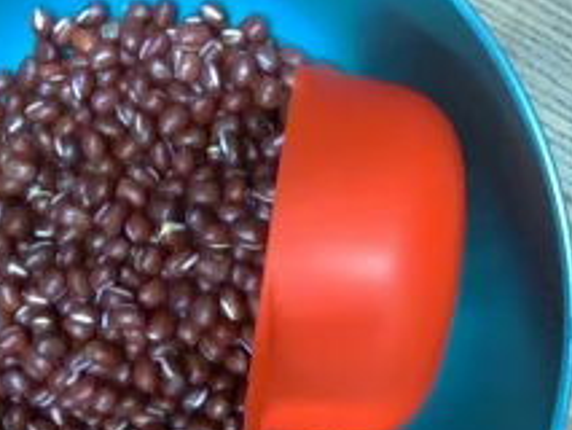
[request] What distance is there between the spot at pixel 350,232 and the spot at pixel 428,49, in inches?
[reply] 2.1 inches
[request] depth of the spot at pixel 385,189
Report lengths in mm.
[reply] 124 millimeters
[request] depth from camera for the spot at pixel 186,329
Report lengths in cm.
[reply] 18.8 centimeters
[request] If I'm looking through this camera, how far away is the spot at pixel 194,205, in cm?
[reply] 19.0 centimeters
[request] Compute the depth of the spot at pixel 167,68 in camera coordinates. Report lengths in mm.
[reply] 196 millimeters
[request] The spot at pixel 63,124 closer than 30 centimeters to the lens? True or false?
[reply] true
